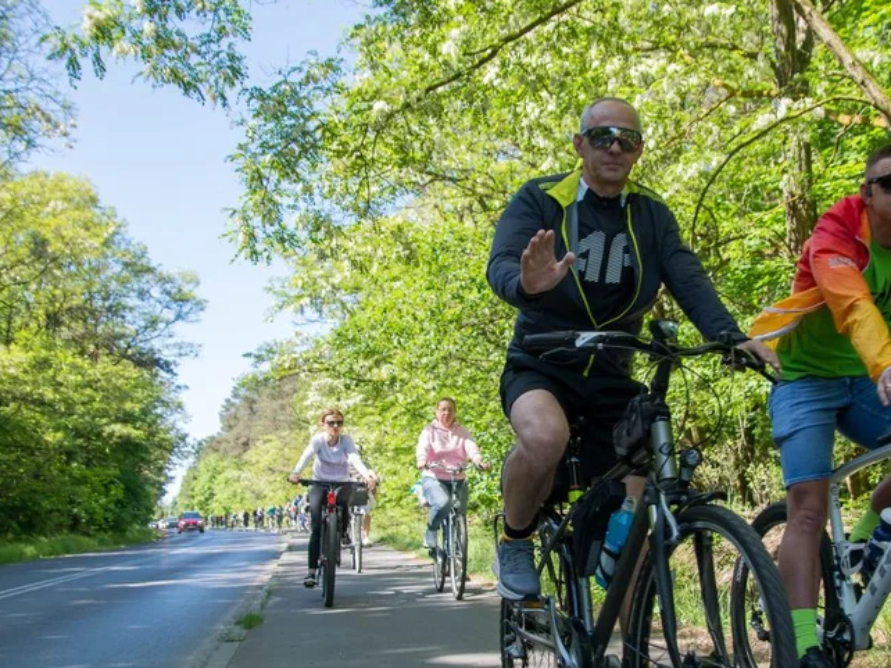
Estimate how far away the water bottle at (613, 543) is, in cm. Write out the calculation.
Opposite edges: (629, 496), (600, 587)
Physical span: about 32.2 cm
Span in pixels = sqrt((629 - 600)^2 + (587 - 496)^2) = 96 px
Focal length: about 1020 px
Distance from the camera = focal length * physical span / span in pixels = 1020 * 32.2 / 96 = 342.1 cm
